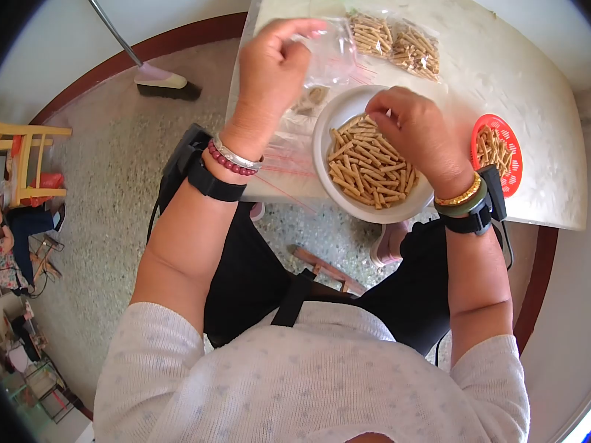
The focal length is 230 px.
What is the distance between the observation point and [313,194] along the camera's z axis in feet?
1.181

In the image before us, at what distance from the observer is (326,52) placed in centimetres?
20.6

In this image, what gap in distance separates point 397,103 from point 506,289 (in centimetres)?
27.4

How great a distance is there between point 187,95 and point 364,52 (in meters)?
0.733

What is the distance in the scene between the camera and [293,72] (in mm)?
165

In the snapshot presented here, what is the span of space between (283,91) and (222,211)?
137 millimetres

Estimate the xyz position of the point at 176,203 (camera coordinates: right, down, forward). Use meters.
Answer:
(-0.130, -0.020, 0.223)

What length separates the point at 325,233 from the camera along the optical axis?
0.806 metres

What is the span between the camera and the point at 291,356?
7.95 inches

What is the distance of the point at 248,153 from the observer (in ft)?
0.672

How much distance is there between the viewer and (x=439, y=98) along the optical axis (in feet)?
1.066

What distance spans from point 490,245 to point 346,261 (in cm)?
63.2

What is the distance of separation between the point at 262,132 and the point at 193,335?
0.681 feet

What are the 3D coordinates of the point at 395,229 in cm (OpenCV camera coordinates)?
(32.6, 2.4, 69.7)

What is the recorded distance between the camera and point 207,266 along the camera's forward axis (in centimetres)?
26.1

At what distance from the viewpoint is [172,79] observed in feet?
2.086

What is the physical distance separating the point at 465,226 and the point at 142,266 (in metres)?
0.378

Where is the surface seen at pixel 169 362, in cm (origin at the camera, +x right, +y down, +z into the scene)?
(-10.5, 11.3, 13.8)
